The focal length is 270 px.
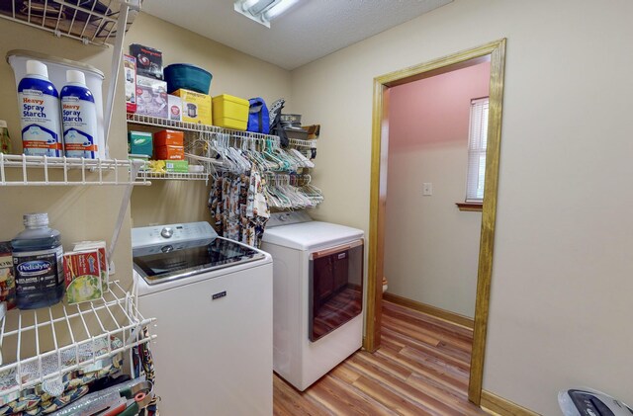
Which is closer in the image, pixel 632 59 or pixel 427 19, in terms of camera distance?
pixel 632 59

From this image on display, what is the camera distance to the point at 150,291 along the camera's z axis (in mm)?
1097

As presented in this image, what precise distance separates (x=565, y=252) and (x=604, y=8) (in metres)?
1.15

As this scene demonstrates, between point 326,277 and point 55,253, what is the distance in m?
1.48

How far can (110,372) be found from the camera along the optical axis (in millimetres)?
730

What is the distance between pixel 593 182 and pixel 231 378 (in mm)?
2008

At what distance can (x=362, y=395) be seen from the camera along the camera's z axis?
5.94ft

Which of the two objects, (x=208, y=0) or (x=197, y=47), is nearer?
(x=208, y=0)

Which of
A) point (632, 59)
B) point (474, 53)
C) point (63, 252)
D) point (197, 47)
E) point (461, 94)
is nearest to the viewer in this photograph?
point (63, 252)

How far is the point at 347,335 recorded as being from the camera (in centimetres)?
215

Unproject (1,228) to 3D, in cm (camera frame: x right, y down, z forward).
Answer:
(-86, 6, 75)

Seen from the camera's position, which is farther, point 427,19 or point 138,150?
point 427,19

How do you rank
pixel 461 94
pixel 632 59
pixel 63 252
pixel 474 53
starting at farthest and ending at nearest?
pixel 461 94
pixel 474 53
pixel 632 59
pixel 63 252

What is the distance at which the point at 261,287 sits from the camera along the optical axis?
147 cm

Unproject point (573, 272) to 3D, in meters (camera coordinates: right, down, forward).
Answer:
(1.30, 0.33, 1.39)

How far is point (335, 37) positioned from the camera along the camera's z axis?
6.88 ft

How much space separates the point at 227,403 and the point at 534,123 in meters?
2.14

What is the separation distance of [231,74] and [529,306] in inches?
103

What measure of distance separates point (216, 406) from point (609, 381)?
1883mm

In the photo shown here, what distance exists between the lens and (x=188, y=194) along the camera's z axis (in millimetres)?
2049

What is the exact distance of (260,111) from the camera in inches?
81.6

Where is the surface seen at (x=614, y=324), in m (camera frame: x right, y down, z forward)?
(1.40, 0.55, 1.29)

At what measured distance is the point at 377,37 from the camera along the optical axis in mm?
2078
